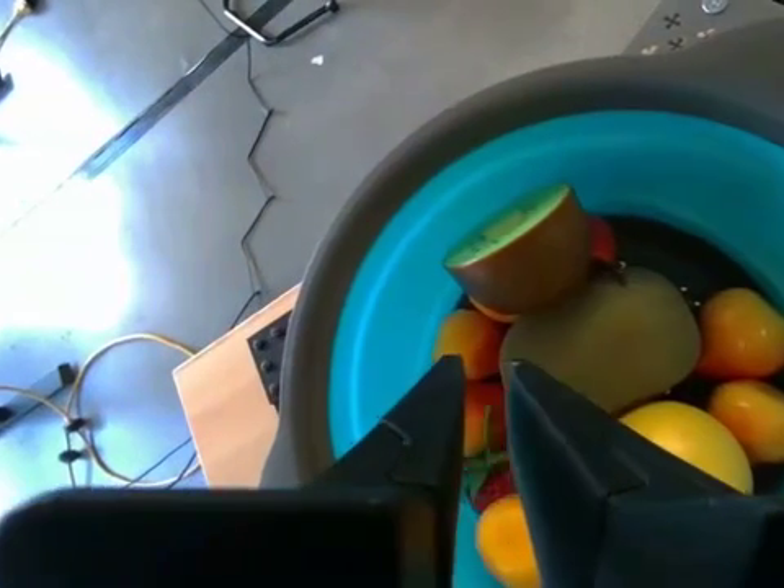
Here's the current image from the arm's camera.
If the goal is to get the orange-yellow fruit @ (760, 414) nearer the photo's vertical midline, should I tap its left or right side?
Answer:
right
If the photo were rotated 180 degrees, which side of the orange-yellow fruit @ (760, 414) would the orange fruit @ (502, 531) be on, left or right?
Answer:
right
